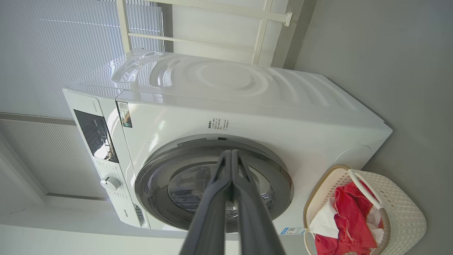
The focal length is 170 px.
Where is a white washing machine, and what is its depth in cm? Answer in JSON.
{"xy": [168, 108], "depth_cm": 38.8}
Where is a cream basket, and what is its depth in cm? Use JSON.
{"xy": [403, 218], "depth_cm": 33.3}
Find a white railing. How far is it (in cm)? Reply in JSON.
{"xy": [263, 13], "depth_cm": 102.7}
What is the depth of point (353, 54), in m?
0.60
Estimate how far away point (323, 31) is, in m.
0.78
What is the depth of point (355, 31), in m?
0.59
